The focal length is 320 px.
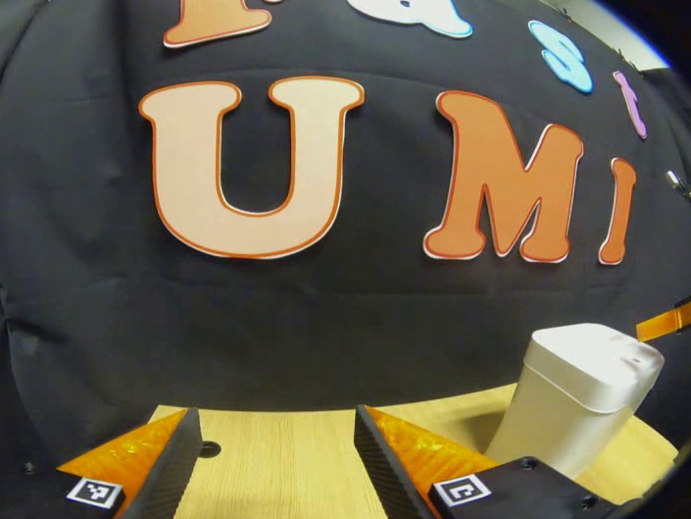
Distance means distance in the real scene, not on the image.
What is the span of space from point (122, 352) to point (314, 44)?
62.3 cm

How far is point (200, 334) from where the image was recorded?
17.68 inches

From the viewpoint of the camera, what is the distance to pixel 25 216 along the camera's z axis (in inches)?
10.24

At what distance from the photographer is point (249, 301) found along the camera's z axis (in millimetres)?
448

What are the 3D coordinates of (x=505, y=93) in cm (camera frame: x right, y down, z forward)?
(29.0, -31.4, 41.2)

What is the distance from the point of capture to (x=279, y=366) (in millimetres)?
503

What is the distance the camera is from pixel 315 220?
421 millimetres

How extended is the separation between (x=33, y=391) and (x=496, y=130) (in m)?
0.901

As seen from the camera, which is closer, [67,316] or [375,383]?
[67,316]

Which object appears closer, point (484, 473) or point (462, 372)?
point (484, 473)

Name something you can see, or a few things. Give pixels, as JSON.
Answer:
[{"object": "white desktop bin", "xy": [574, 397]}, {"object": "wooden table", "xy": [285, 516]}]

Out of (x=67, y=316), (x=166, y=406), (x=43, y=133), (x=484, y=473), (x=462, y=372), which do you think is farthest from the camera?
(x=462, y=372)

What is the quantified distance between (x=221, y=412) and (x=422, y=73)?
0.785 m

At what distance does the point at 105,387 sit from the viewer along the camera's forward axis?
37.7 centimetres

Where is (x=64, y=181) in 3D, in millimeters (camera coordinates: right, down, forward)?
(-379, -137, 293)

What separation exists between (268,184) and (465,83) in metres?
0.362

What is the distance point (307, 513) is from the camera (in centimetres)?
34.3

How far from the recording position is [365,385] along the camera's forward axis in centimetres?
55.7
